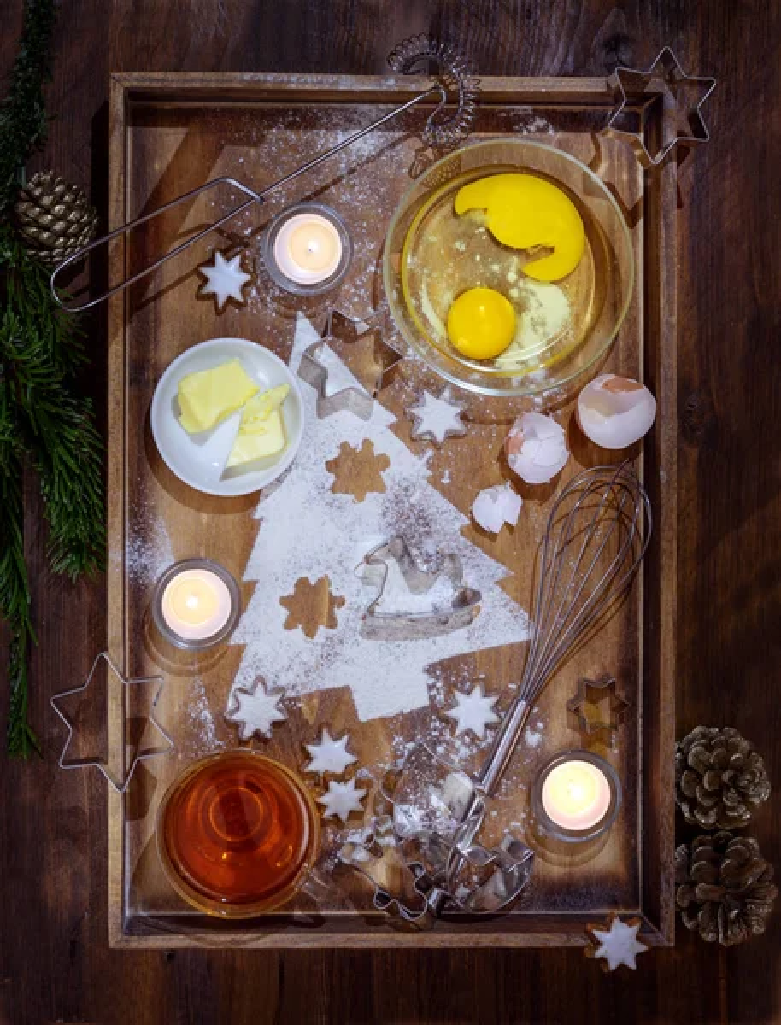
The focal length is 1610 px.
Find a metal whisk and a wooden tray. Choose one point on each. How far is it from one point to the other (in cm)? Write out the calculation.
Metal whisk: pixel (561, 624), depth: about 86.7 cm
Wooden tray: pixel (224, 532), depth: about 86.2 cm
Difference in the image plane: about 18.7 cm
Depth difference = 86.7 - 86.2 = 0.5 cm
Distance = sqrt(difference in the image plane^2 + depth difference^2) = sqrt(18.7^2 + 0.5^2) = 18.7 cm
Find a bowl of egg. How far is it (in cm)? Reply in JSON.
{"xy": [510, 269], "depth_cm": 85.9}
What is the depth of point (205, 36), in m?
0.880
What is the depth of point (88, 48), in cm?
88.5
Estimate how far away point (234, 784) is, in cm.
84.6
